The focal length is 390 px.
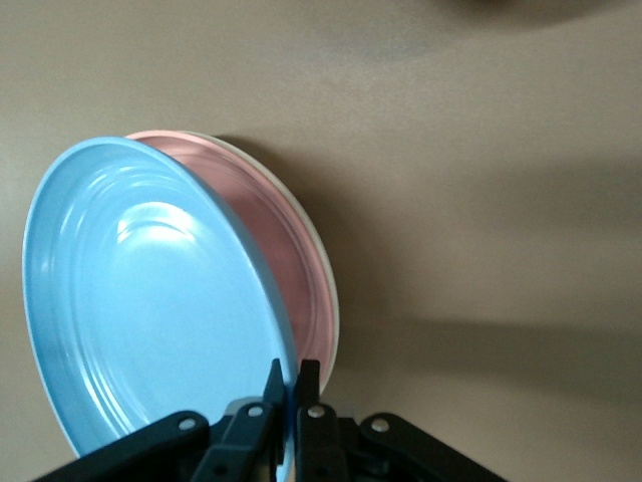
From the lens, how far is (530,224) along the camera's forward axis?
0.596 feet

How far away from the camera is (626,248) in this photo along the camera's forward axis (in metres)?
0.168

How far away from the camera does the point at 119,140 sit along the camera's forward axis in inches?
6.41

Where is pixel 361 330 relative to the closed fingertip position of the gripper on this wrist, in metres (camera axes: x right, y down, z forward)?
(0.034, -0.006, 0.071)

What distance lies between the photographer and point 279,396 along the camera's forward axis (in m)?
0.130

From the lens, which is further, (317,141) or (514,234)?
(317,141)

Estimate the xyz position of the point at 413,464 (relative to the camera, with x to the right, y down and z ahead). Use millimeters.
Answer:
(22, 54, 94)

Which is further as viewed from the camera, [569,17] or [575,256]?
[575,256]

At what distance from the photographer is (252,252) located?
14.2 centimetres

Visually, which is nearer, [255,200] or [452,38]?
[452,38]

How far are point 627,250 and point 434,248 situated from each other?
83mm

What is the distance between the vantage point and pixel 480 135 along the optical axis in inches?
7.14

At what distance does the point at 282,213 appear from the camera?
0.660ft

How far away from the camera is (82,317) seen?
216mm

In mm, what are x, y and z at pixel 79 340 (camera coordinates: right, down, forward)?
(-139, 56, 220)

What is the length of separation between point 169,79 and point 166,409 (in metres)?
0.199

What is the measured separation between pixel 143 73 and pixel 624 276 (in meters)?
0.296

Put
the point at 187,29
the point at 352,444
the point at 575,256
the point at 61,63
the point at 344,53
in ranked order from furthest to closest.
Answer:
the point at 61,63
the point at 187,29
the point at 344,53
the point at 575,256
the point at 352,444

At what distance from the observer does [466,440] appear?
0.732ft

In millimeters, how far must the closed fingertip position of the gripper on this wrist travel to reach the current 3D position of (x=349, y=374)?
90

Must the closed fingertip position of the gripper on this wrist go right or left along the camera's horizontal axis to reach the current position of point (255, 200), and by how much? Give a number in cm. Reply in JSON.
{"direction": "left", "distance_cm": 2.5}

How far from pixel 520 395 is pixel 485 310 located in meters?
0.050

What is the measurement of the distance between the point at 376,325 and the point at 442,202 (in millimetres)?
82

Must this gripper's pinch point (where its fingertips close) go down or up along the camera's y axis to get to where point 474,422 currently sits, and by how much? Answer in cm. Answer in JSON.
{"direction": "down", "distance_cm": 4.2}

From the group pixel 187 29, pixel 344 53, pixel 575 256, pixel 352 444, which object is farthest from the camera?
pixel 187 29

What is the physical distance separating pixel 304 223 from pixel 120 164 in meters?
0.090

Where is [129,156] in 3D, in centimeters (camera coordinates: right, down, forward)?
(-8.7, -3.9, 17.3)
